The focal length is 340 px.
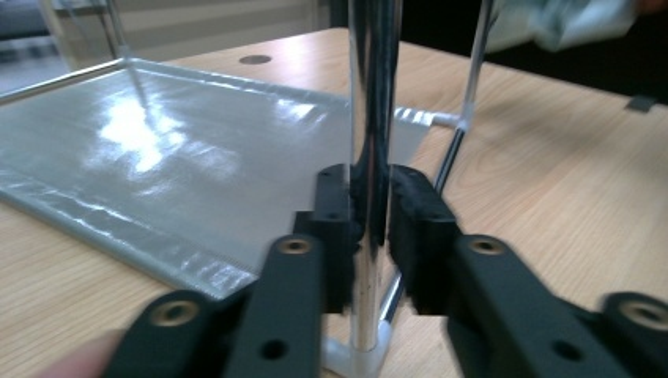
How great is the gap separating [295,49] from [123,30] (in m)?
1.177

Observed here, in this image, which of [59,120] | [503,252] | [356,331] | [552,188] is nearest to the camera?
[503,252]

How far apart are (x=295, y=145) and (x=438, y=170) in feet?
0.409

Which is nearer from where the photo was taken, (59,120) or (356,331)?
(356,331)

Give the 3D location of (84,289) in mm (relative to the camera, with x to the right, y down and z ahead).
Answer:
(-134, 54, 182)

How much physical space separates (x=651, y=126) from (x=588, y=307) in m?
0.276

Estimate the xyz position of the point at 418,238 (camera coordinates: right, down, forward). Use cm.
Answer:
(1.9, 1.1, 7.7)

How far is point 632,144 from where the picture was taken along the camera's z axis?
1.014 ft

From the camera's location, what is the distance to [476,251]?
7.1 centimetres

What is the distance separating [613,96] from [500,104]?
5.80 inches

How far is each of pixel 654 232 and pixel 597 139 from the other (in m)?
0.132

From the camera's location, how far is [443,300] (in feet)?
0.266

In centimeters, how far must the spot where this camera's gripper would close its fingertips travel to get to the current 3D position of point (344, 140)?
20.5

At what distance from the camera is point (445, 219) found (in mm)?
75

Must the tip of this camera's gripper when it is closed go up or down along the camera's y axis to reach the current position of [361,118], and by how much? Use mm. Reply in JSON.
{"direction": "up", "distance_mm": 24}

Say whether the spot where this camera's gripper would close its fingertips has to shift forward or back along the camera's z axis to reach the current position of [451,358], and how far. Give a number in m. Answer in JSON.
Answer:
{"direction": "forward", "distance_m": 0.039}

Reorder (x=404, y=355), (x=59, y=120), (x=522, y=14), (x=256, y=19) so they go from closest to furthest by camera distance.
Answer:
(x=404, y=355), (x=522, y=14), (x=59, y=120), (x=256, y=19)

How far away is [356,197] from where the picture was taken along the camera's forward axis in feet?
0.297

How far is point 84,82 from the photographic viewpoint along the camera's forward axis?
438 millimetres

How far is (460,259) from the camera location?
0.069m

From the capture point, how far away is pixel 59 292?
7.11 inches

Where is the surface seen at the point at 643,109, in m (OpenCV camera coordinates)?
(0.336, -0.087, 0.368)

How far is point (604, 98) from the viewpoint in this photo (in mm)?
397

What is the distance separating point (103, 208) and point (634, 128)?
472mm

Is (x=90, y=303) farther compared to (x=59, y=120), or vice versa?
(x=59, y=120)

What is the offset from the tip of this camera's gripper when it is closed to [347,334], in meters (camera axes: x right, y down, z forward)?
(-0.003, 0.061, 0.048)

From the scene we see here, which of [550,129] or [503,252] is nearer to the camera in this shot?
[503,252]
